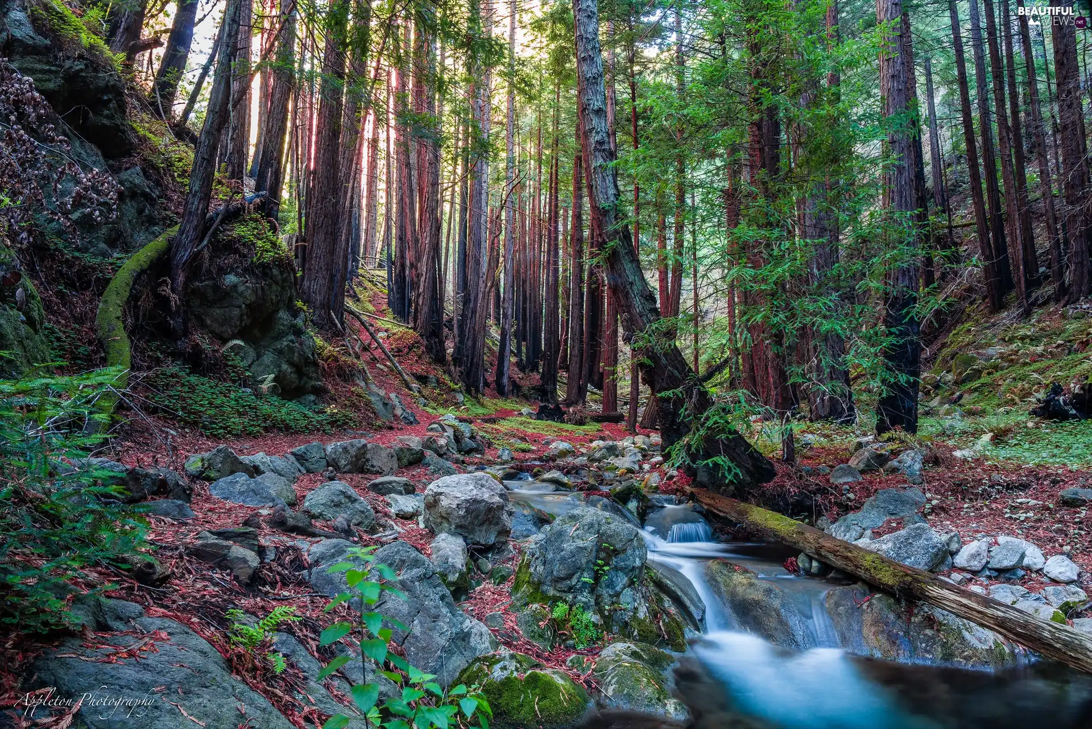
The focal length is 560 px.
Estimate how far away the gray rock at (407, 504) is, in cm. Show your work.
Opposite edges: (385, 497), (423, 497)
Actual size ~ 39.2 cm
Size in the image = 423 - 385 = 38 px
Distance from the camera = focal length * actual size / size in the image = 560 * 39.2 / 38 = 577.7 cm
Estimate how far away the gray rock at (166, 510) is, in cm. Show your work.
Opposite edges: (138, 505), (192, 511)
Actual size ~ 38.7 cm
Size in the image = sqrt((192 - 138)**2 + (511 - 505)**2) = 54 px
Distance from the camera = focal length * actual size / size in the image = 560 * 38.7 / 54 = 401.3 cm
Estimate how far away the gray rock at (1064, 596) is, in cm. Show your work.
Opposite edges: (1043, 596), (1087, 595)
Actual size ~ 36.6 cm
Size in the image = sqrt((1087 - 1043)**2 + (596 - 595)**2) = 44 px
Distance from the camera = focal length * actual size / size in the image = 560 * 36.6 / 44 = 465.8 cm
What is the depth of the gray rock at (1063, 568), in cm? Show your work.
Opposite edges: (1042, 570), (1079, 570)
Actual size ~ 32.7 cm
Size in the image = 1079 - 1042 = 37 px
Distance from the camera = focal length * actual size / size in the image = 560 * 32.7 / 37 = 494.9 cm
